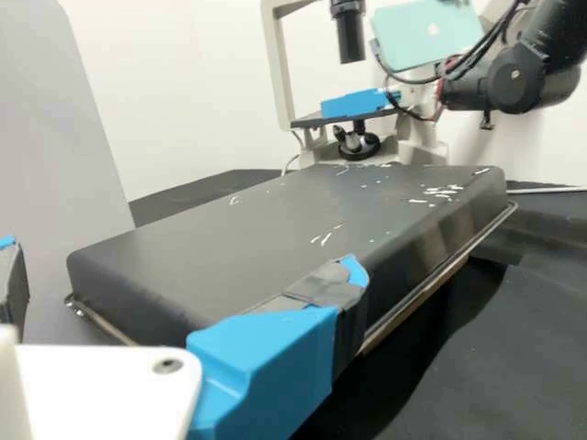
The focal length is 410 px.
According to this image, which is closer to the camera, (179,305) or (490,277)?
(179,305)

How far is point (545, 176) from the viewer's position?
63.6 cm

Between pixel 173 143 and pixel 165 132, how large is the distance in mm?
35

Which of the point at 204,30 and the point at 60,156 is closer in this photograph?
the point at 60,156

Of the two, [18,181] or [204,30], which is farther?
[204,30]

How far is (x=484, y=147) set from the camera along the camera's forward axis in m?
0.69

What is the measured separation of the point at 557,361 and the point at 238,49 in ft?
3.16

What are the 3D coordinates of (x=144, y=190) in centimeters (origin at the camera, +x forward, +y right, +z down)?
(104.2, -37.2, -7.9)

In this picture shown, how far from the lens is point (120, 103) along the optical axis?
3.187 ft

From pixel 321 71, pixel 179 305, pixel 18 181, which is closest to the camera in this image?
pixel 179 305

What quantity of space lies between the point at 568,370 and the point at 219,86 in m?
1.02

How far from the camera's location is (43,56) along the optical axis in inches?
13.74

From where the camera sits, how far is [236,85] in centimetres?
106.5

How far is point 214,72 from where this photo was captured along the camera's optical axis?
3.599 ft

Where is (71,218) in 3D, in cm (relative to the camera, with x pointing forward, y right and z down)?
(37.2, -19.8, -0.3)

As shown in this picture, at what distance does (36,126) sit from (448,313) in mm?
374

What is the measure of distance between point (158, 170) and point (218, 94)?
26.4 centimetres

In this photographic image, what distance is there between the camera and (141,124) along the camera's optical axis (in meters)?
1.01

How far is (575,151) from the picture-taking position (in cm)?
60.2

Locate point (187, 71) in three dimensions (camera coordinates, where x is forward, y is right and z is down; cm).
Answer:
(107.9, -27.1, -39.1)

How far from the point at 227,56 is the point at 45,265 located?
0.83m

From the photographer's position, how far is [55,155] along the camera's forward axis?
1.180ft

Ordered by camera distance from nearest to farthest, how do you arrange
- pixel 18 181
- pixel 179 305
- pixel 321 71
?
pixel 179 305, pixel 18 181, pixel 321 71
